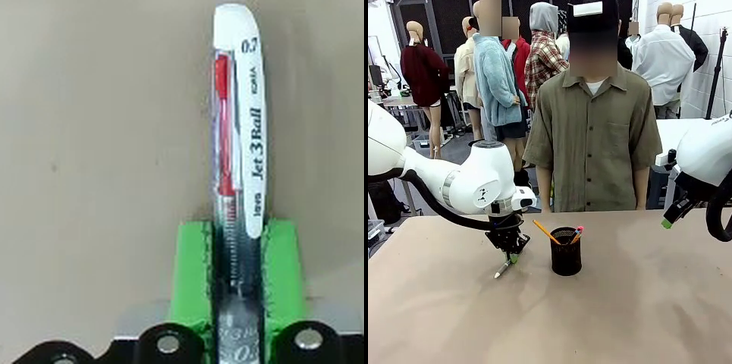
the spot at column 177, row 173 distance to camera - 15 cm.
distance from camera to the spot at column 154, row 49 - 14 cm.
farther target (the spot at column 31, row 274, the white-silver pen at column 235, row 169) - The spot at column 31, row 274.
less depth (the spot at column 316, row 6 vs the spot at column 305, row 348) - The spot at column 305, row 348.
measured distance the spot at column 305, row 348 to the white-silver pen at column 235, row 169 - 4 cm.
